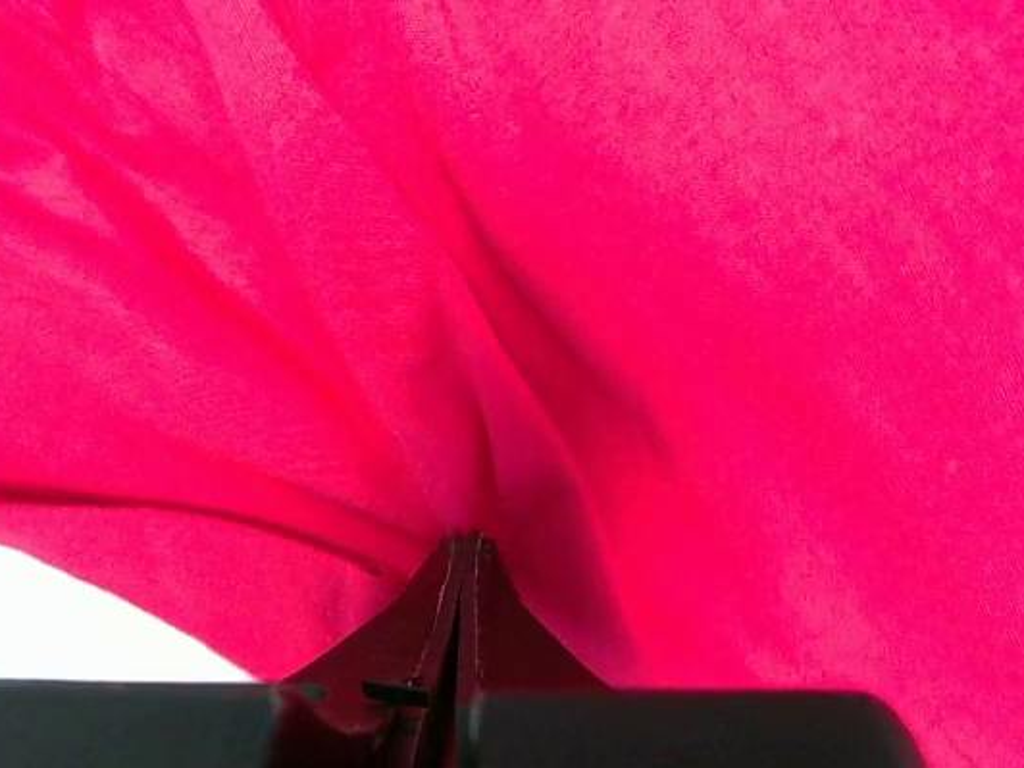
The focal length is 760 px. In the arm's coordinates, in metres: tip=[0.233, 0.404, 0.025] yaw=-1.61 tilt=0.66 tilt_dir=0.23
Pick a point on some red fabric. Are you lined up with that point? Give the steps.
Red fabric: at (711, 303)
Where the gripper would land if it went straight down: (479, 540)
Gap right in the picture ~ 0.044 m
Gap up in the picture ~ 0.050 m
Picture right, in the arm's axes = (cos(yaw), sin(yaw)) = (cos(-1.61), sin(-1.61)) = (-0.039, -0.999)
Picture up, in the arm's axes = (-sin(yaw), cos(yaw)) = (0.999, -0.039)
Move = gap right * picture right + gap up * picture up = 0.044 * (-0.039, -0.999) + 0.050 * (0.999, -0.039) = (0.048, -0.046) m
Target = tip + move = (0.233, 0.404) + (0.048, -0.046) = (0.281, 0.358) m
Length of the move = sqrt(0.048**2 + (-0.046)**2) = 0.066 m
Lined up (within 0.02 m)? 0.066 >= 0.02, so no
